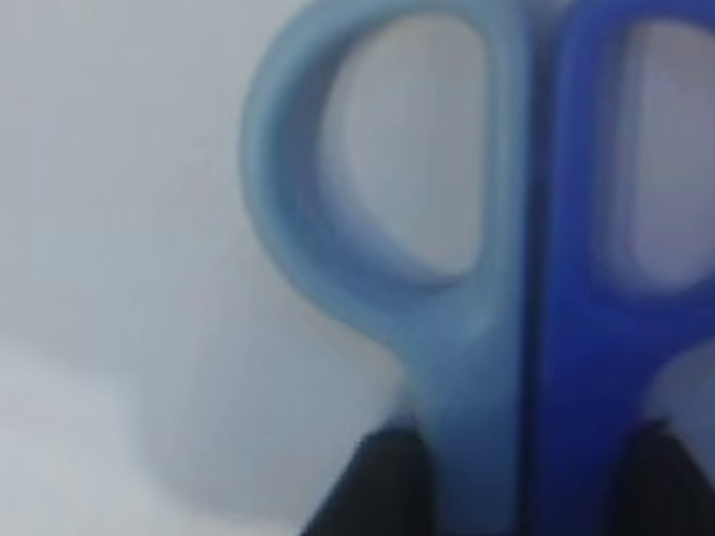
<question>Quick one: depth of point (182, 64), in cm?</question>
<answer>10.5 centimeters.</answer>
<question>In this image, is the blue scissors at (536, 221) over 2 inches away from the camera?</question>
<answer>Yes.</answer>
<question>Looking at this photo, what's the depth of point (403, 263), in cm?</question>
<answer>10.8 centimeters.</answer>
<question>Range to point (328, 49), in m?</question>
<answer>0.100 meters.</answer>
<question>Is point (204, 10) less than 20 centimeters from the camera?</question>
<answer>Yes.</answer>
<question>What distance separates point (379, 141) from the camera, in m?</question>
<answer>0.104 meters.</answer>
